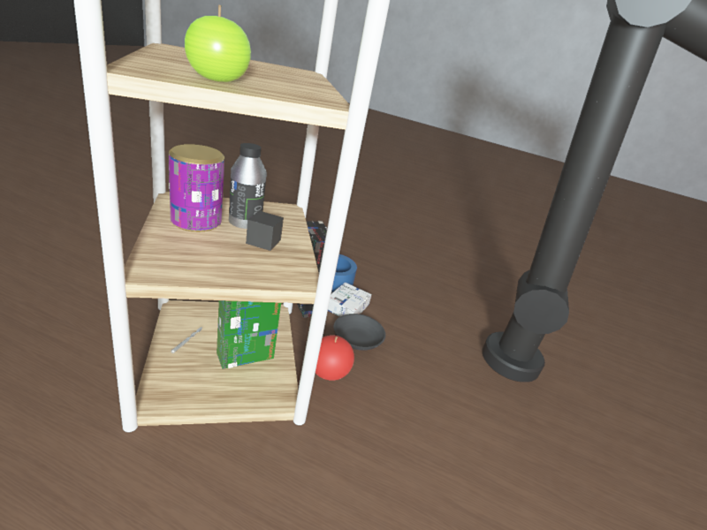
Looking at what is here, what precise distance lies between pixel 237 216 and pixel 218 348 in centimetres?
23.0

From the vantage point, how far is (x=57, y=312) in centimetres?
77.8

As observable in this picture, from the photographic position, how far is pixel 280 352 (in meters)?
0.775

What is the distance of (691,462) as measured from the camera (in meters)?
0.760

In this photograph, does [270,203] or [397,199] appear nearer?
[270,203]

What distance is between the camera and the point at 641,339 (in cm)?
109.0

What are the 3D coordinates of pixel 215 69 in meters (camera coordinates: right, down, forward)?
(-0.136, -0.193, 0.420)

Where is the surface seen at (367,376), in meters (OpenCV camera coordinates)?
(0.025, 0.206, 0.788)

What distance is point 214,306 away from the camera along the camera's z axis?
851 mm

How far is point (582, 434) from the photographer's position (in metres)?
0.769

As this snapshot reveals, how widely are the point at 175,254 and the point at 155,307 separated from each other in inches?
12.89

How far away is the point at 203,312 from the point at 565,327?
2.818ft

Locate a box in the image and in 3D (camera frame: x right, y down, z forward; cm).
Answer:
(247,331), at (-17.3, 10.9, 69.4)

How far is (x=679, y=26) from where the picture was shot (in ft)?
1.907

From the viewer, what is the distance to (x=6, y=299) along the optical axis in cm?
78.2

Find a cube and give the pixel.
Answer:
[264, 230]

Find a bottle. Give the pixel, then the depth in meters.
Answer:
(247, 185), 0.632 meters

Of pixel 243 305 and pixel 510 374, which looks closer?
pixel 243 305

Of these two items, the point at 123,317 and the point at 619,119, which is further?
the point at 619,119

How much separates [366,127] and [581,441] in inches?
87.49
